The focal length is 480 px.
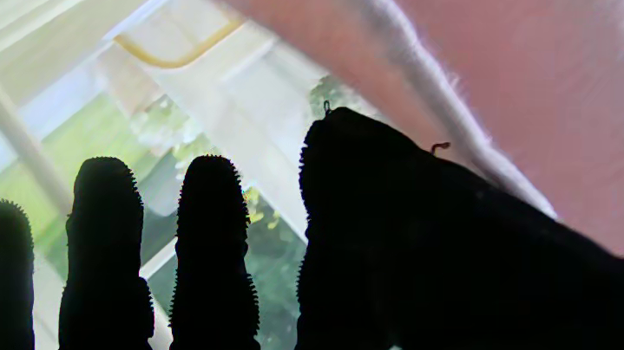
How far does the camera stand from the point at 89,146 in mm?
475

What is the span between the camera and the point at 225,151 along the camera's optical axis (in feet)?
1.662

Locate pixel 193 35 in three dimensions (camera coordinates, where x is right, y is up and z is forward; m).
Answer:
(-0.135, 0.158, 0.523)

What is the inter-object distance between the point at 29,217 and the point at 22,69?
0.525ft

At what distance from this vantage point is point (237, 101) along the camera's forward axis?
0.519m

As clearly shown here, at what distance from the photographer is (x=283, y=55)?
0.543m

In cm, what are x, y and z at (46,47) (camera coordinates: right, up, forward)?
(-23.4, 11.4, 38.6)

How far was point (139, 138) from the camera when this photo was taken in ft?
1.601

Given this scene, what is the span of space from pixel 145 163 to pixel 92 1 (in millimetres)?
173

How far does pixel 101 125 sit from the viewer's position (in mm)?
482

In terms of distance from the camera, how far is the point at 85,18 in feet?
1.307

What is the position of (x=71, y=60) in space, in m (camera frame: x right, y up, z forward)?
(-0.249, 0.120, 0.457)

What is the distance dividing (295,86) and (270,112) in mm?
43

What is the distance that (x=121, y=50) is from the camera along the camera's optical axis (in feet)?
1.643

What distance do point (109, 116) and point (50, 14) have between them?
18.4 centimetres

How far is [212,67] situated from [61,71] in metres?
0.161

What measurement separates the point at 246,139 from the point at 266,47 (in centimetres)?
11.2

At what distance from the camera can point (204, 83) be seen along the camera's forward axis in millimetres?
515
